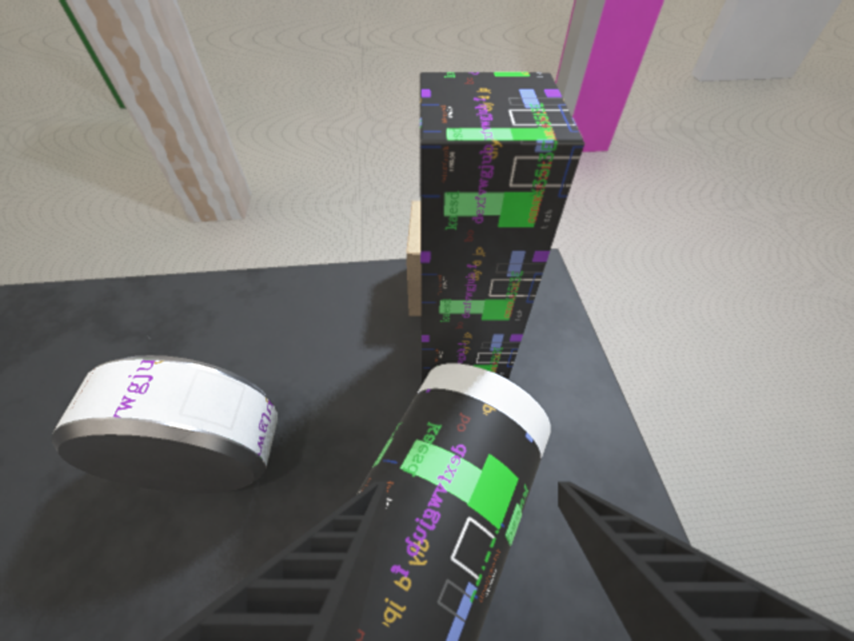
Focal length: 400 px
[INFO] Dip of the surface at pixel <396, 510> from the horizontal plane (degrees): 17
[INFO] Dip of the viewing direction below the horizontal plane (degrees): 52
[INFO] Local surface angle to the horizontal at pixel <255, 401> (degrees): 69
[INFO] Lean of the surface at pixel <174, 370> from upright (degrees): 71
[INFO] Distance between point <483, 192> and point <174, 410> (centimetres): 14
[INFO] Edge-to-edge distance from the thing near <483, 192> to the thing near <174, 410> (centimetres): 8
